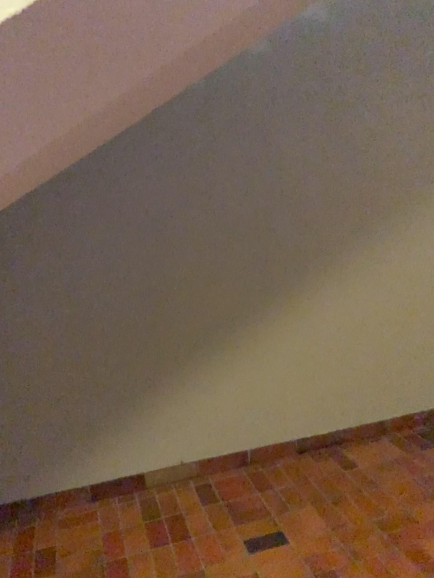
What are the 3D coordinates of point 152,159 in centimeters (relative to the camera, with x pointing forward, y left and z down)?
(249, 33, -65)

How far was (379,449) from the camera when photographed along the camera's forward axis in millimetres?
2959

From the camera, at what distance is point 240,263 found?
2.73m

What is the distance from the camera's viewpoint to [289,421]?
2988mm

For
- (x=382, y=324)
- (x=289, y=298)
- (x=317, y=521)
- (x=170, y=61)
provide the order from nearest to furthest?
(x=170, y=61) → (x=317, y=521) → (x=289, y=298) → (x=382, y=324)

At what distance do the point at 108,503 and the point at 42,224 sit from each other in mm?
1493

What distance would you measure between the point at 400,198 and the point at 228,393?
1527 millimetres

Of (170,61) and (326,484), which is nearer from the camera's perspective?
(170,61)

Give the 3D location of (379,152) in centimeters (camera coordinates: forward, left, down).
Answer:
(285, -93, -78)

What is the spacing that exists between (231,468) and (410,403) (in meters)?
1.25

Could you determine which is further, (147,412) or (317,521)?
(147,412)

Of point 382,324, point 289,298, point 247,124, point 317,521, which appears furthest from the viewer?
point 382,324

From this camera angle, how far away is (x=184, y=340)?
271cm

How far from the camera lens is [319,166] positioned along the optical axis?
275cm

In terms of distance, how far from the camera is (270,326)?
112 inches

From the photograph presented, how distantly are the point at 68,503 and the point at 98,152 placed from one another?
1840 mm

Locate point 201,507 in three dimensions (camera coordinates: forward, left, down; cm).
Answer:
(255, 8, 111)

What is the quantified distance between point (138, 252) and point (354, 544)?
5.58ft

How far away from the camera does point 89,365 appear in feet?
8.51

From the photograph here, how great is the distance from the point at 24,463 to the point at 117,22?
2336 millimetres

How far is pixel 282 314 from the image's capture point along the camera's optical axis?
2.85 m

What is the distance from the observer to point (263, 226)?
273 cm

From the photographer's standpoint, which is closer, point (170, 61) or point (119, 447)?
point (170, 61)
